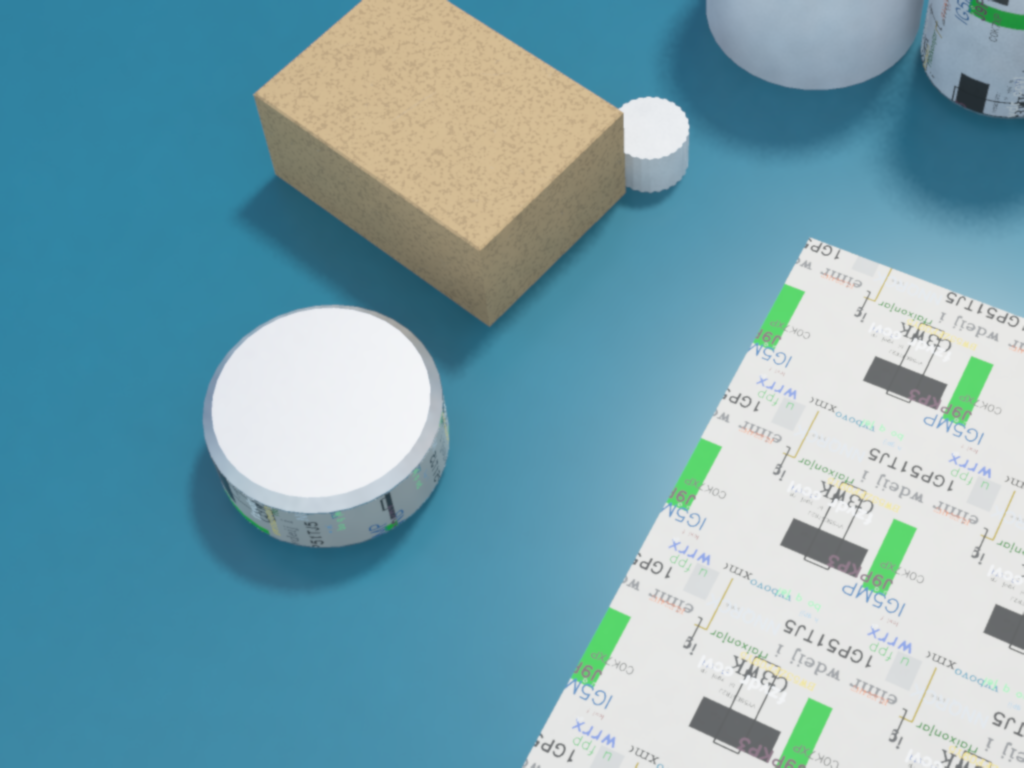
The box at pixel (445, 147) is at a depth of 27.8 in.
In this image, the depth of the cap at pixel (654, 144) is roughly 29.0 in.
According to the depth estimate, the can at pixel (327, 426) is 26.2 in from the camera.
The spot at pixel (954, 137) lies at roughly 29.8 in from the camera.
